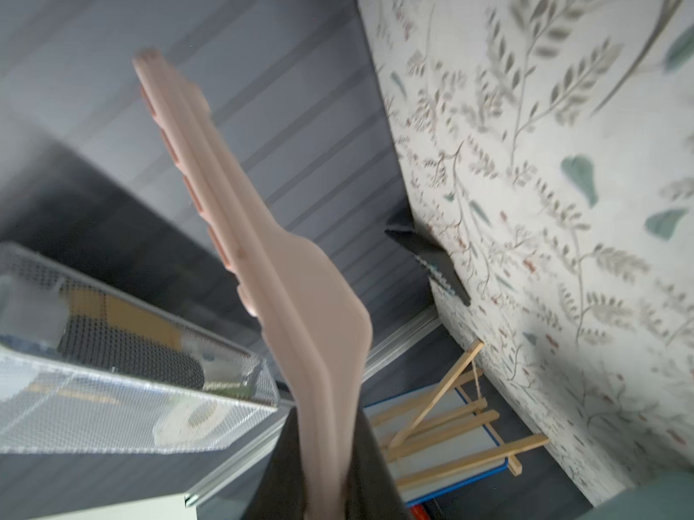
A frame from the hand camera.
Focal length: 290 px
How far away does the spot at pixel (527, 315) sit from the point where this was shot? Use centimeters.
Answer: 33.5cm.
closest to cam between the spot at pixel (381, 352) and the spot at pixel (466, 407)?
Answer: The spot at pixel (466, 407).
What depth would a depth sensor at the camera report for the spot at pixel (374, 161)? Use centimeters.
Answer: 39.7cm.
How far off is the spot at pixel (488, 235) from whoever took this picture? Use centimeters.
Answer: 30.1cm.
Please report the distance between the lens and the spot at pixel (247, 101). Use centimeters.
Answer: 26.6cm.
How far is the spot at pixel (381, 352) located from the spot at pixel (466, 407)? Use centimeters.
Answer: 27.7cm.
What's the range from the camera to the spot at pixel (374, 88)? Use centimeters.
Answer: 32.7cm.
